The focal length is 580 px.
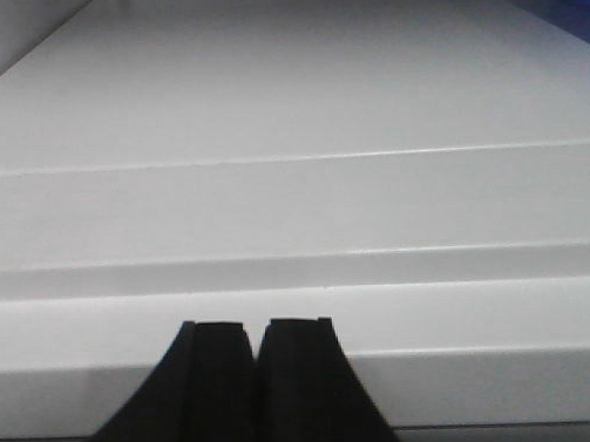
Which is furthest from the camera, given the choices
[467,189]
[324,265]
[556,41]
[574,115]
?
[556,41]

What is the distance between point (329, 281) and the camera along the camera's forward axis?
0.153m

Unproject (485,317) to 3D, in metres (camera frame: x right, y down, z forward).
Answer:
(0.044, 0.022, 0.140)

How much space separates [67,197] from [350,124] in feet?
0.362

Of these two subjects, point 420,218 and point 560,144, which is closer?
point 420,218

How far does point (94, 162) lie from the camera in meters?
0.206

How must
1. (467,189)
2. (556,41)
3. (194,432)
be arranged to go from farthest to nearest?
(556,41), (467,189), (194,432)

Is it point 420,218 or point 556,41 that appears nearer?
point 420,218

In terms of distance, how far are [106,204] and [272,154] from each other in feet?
0.205

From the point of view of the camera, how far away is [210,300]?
14.8 centimetres

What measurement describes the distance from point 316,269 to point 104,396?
0.060m

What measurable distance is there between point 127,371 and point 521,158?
14.1 cm

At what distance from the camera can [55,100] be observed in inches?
10.73

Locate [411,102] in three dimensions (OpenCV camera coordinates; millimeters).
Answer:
(49, -50, 248)

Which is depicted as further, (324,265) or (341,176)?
(341,176)

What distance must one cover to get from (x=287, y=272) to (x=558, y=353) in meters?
0.065

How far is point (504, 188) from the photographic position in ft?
0.585

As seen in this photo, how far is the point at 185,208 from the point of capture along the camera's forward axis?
17.4 centimetres

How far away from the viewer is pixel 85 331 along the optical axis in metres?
0.139

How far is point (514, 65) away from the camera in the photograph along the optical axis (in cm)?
28.3

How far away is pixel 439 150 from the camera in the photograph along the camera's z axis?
0.205 meters

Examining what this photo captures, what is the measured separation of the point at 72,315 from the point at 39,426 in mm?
27

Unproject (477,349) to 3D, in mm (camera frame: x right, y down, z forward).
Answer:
(41, 29, 133)
